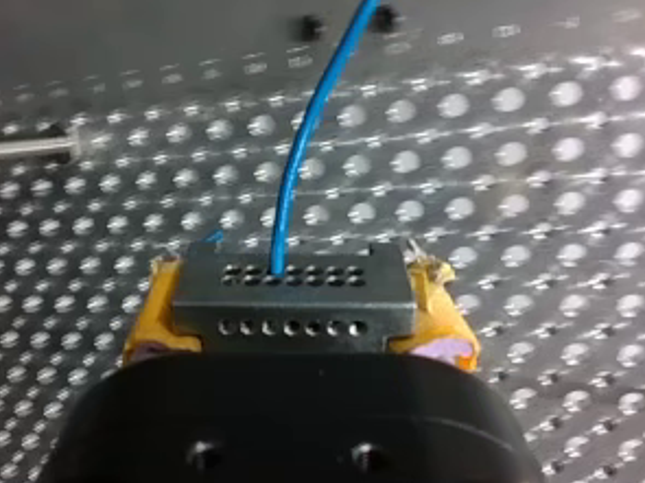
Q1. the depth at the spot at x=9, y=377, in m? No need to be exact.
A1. 0.35 meters

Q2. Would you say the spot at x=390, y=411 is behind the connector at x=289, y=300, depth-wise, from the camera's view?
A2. no

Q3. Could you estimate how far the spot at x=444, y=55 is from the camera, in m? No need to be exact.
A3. 0.25 meters

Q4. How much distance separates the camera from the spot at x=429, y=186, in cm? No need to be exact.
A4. 27 centimeters

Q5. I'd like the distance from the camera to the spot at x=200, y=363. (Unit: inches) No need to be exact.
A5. 3 inches

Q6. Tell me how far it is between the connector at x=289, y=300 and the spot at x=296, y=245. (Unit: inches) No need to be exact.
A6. 7 inches

